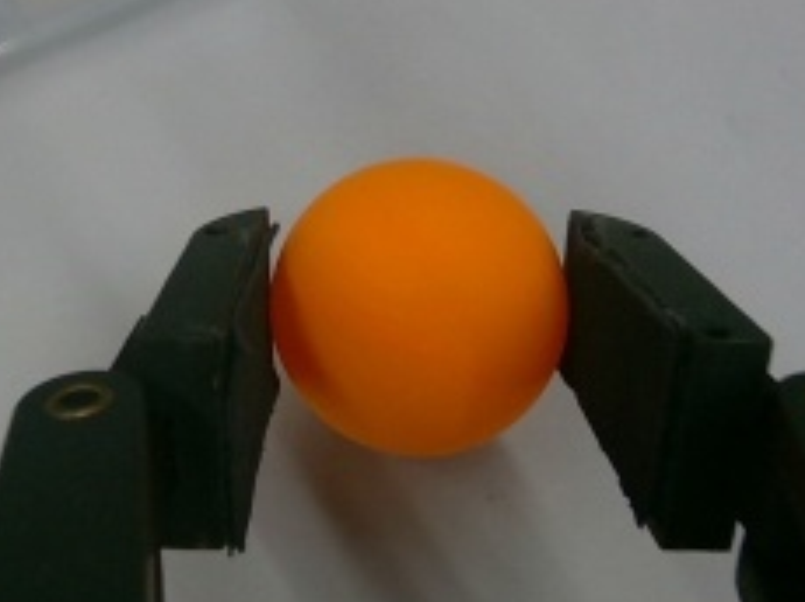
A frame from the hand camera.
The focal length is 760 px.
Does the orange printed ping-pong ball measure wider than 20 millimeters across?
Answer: Yes.
